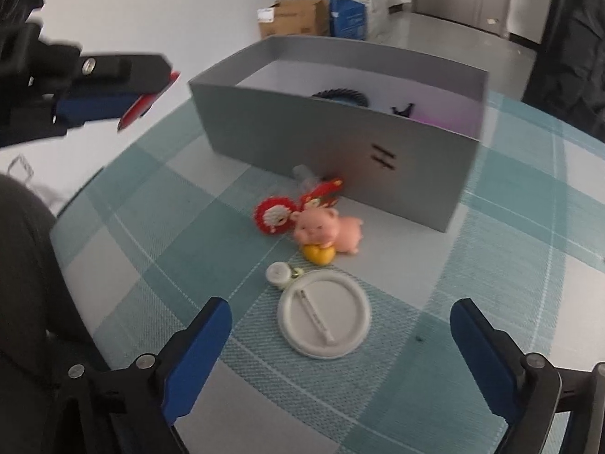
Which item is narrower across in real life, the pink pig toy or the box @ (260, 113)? pink pig toy
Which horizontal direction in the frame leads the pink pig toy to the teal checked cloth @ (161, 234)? left
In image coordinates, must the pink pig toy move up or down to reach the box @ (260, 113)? up
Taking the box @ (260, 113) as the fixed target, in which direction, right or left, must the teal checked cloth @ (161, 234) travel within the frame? right
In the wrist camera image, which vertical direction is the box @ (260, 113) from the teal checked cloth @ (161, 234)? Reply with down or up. up
